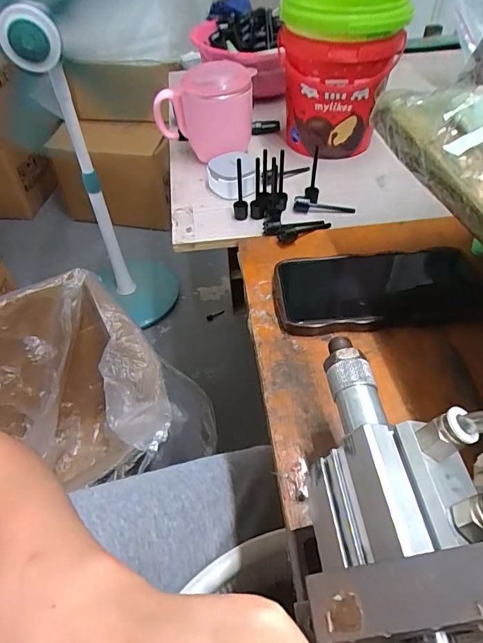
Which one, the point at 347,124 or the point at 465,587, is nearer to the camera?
the point at 465,587

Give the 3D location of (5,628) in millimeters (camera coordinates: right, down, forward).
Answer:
(-79, 103, 144)

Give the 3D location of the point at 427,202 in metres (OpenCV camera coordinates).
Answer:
(0.197, -0.126, 0.453)

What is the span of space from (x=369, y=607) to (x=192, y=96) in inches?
18.45

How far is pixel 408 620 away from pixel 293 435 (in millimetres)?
152

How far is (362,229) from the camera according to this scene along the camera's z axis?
42.2 centimetres

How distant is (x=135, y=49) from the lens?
1.388 m

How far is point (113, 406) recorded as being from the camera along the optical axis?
0.683 m

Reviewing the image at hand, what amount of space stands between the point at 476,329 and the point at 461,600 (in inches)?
9.77

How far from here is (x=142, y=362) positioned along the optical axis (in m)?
0.686

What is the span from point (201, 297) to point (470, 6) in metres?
0.959

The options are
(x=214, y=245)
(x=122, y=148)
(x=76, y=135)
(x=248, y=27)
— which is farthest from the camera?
(x=122, y=148)

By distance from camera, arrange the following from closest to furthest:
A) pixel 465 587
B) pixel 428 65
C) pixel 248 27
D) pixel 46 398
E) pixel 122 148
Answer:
pixel 465 587
pixel 248 27
pixel 428 65
pixel 46 398
pixel 122 148

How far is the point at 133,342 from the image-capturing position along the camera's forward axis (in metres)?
0.708

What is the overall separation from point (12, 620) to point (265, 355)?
0.712 ft

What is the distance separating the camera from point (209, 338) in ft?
4.167

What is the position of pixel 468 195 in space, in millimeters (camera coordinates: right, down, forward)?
(121, -67, 228)

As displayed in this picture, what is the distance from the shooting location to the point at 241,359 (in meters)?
1.183

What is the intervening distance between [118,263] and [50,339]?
51.2 centimetres

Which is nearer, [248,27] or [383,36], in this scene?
[383,36]

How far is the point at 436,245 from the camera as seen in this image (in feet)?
1.317

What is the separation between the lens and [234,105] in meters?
0.473

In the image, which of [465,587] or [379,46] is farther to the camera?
[379,46]
